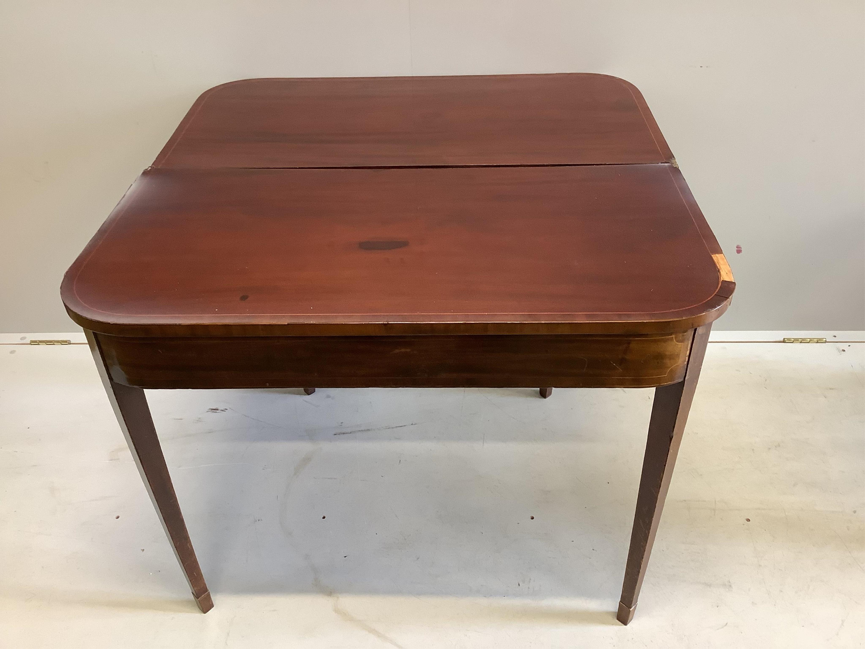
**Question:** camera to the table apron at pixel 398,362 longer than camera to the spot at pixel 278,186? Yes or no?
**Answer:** no

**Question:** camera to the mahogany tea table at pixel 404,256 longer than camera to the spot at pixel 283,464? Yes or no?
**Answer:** no

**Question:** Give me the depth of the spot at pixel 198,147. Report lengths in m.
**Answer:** 1.581

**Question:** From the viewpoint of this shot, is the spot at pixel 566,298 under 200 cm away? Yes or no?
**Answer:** yes

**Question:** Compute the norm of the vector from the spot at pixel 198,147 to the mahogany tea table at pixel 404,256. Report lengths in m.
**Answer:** 0.491

